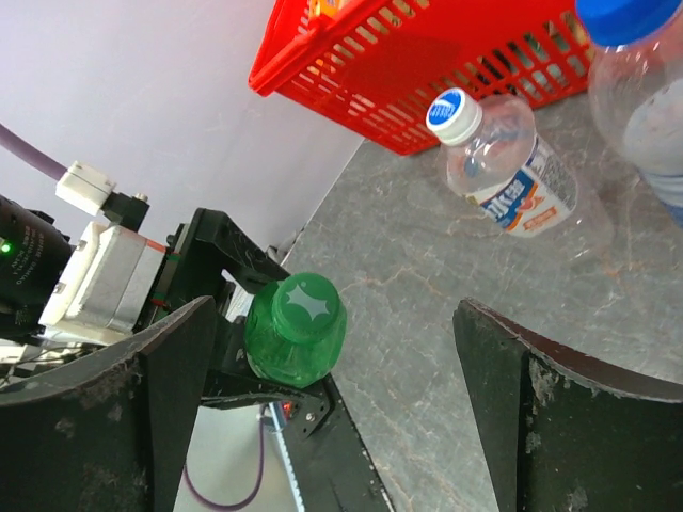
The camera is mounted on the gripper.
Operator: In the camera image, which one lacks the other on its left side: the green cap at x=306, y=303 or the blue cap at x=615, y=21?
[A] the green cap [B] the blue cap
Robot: A
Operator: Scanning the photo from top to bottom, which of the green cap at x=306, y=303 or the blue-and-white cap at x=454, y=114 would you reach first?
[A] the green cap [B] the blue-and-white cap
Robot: B
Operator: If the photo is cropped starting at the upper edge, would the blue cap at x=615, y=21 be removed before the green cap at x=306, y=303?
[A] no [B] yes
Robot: B
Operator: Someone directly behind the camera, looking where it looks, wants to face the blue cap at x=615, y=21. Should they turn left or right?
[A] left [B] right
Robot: B
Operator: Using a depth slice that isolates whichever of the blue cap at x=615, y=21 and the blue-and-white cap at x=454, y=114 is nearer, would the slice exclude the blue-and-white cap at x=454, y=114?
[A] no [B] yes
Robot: B
